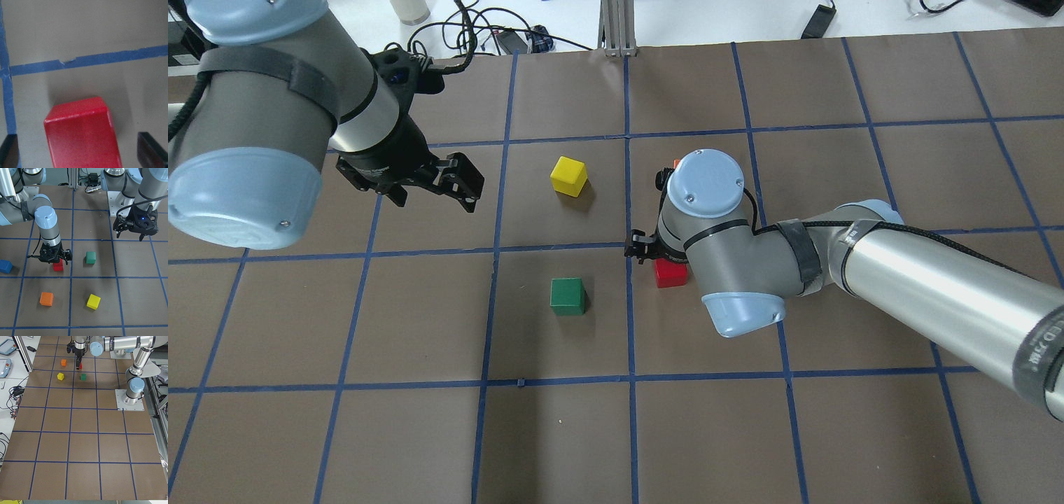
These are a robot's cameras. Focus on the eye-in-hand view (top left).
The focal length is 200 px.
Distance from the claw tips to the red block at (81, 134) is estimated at 0.02 meters.
